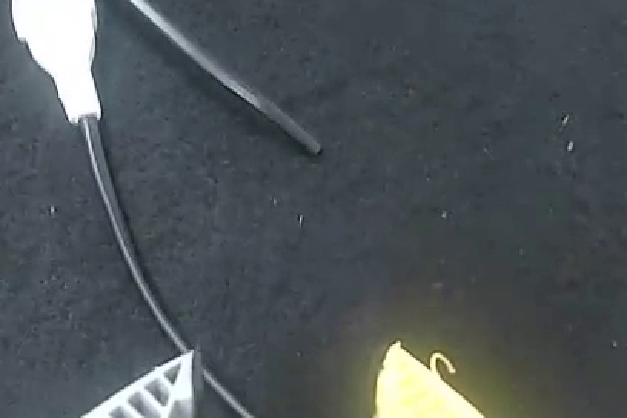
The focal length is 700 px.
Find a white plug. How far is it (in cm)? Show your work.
Location: (56, 17)
Edge pixels: (28, 44), (94, 41)
Apparent size = sqrt((94 - 28)^2 + (44 - 41)^2) = 66 px
Actual size: about 1.9 cm
Distance from the camera = focal length * actual size / apparent size = 700 * 1.9 / 66 = 20.2 cm
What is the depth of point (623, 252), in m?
0.215
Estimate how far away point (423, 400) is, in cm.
11.8
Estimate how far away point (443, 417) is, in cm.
11.3
